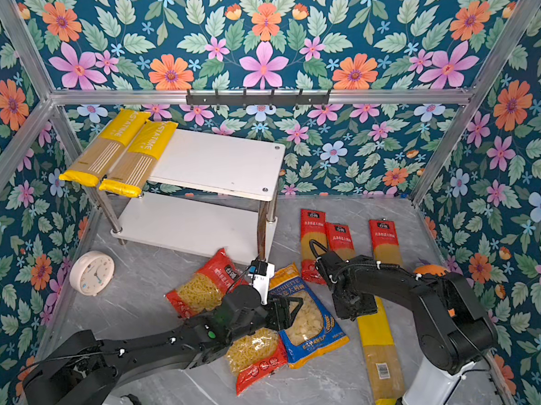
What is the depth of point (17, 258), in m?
0.865
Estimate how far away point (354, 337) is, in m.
0.899
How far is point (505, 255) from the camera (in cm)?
86.9
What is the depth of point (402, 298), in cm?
57.6
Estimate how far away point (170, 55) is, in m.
0.867
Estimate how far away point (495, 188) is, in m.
0.896
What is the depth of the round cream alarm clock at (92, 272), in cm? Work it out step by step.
Actual size ~ 13.3 cm
Opposite edges: (71, 263), (112, 280)
Size in pixels = sqrt((112 - 71)**2 + (280 - 263)**2) = 44 px
Focal length ~ 340 px
Distance from the camera = focal length * actual size / size in pixels = 340 * 13.3 / 44 = 102.8 cm
